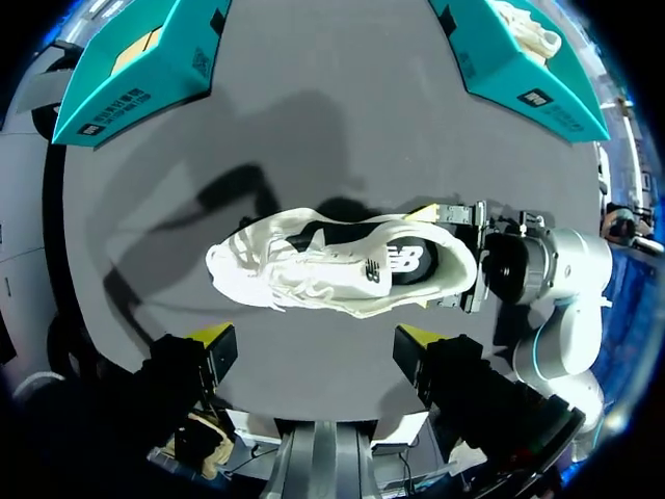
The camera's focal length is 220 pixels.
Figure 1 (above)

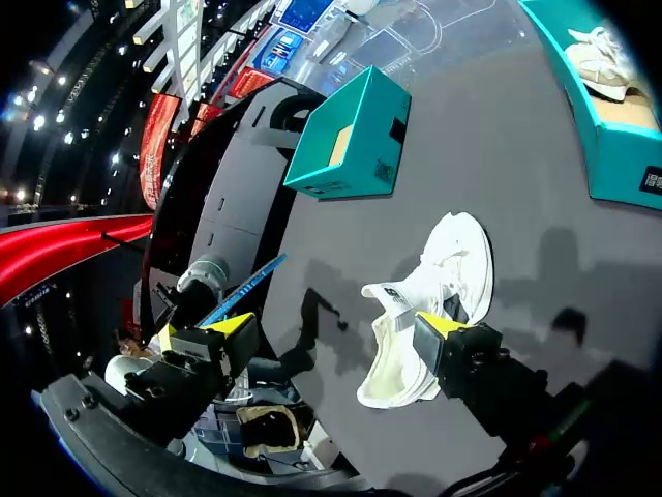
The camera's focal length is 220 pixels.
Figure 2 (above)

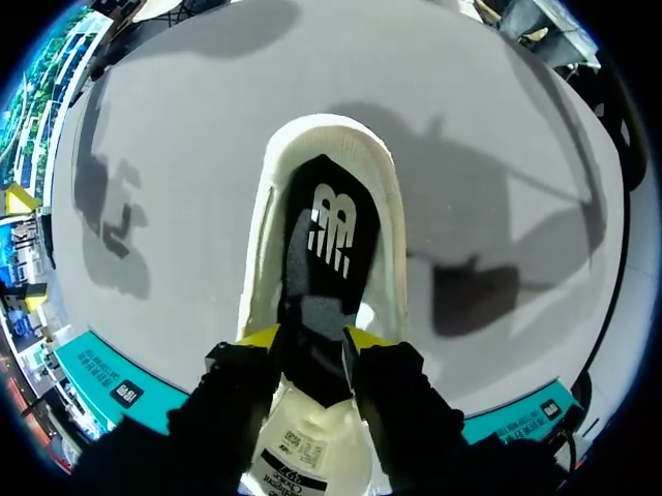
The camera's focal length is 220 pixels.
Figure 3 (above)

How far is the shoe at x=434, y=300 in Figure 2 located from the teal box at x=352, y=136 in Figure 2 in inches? 12.9 inches
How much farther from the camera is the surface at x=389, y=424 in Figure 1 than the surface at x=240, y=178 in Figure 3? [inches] 17.9 inches
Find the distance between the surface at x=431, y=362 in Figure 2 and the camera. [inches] 3.1 inches
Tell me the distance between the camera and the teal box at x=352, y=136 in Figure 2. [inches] 15.4 inches
